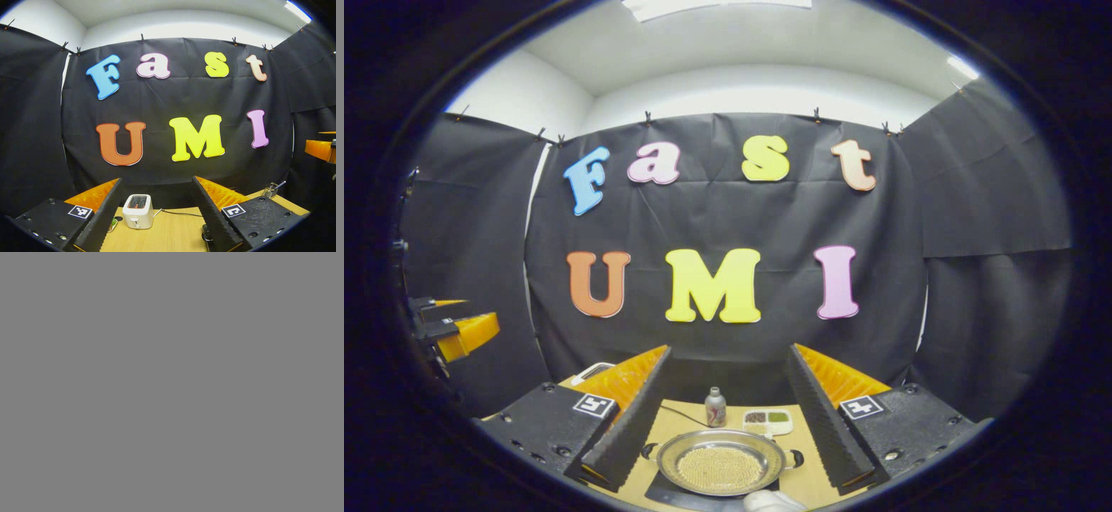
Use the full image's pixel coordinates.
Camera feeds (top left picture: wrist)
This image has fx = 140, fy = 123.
Taking the white toaster at (138, 211) as the closer one, how much farther is point (181, 46) in meters? Number only.
0.344

At what distance from the camera does point (139, 213) appear in meters? Number only.
0.439

I want to know how far point (133, 23) is from the camera. I need it in meters. Number only.
1.151

Depth of point (130, 161) from the viewer in meters? Number only.
0.744

What is the distance between the camera and point (216, 216) in meters? Number only.
0.067

Point (179, 181) — depth in meters? Number only.
0.747

